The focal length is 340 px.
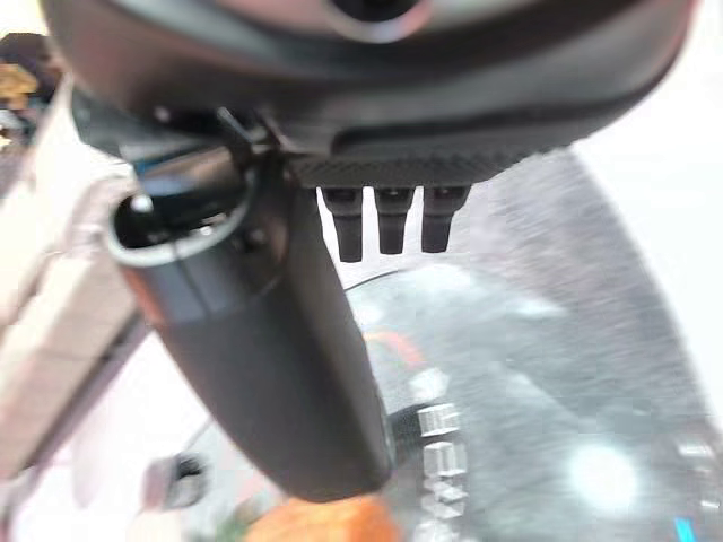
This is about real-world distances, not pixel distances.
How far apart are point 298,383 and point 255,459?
26mm

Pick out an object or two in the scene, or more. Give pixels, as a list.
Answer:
- pineapple (321,523)

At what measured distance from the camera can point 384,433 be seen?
9.9 centimetres

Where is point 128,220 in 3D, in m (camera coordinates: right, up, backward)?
(-0.035, 0.009, -0.050)

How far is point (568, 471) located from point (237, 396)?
0.313 m

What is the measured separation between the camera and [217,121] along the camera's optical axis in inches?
1.84

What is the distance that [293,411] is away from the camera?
65 mm

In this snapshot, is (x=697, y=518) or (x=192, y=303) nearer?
(x=192, y=303)

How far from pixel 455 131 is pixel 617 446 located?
0.350 m

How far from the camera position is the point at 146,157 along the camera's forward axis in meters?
0.049

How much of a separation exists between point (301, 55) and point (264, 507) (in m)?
0.383

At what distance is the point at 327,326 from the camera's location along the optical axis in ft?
0.209

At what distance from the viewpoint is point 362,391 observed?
79 millimetres

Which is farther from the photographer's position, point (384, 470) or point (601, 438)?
point (601, 438)

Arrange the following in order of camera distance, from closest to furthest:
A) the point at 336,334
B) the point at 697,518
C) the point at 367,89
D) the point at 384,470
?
1. the point at 367,89
2. the point at 336,334
3. the point at 384,470
4. the point at 697,518

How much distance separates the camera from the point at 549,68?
40 mm

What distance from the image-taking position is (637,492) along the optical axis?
256 mm

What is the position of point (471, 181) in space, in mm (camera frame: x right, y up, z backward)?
(23, 21, -71)
